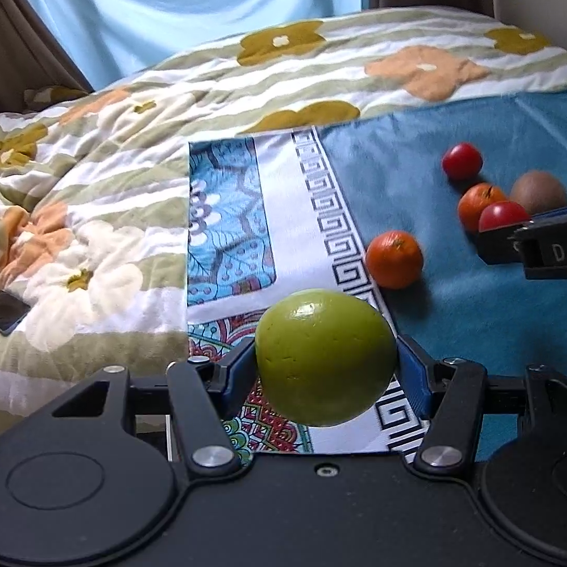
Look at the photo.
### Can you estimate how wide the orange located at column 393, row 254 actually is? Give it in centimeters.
3.5 cm

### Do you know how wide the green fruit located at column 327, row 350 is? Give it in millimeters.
47 mm

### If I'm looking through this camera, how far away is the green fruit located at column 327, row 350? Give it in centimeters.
11.8 cm

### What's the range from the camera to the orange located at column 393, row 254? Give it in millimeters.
230 mm

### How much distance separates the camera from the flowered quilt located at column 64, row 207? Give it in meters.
0.691 m

